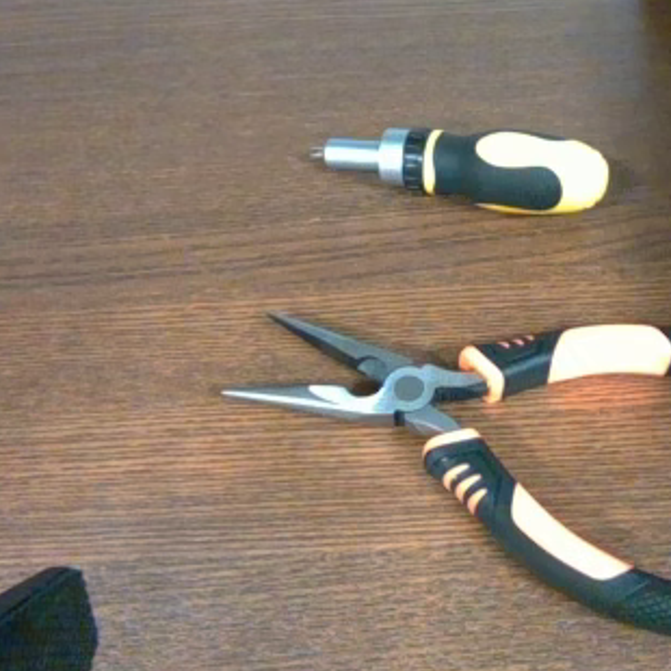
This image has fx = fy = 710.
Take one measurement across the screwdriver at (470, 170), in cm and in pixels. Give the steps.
Actual size ≈ 10.9 cm
Edge pixels: (329, 167), (606, 174)
Size in pixels = √((606 − 329)² + (174 − 167)²) = 277 px
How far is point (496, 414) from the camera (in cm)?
22.7
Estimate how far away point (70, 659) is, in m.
0.090
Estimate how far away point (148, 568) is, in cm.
20.3
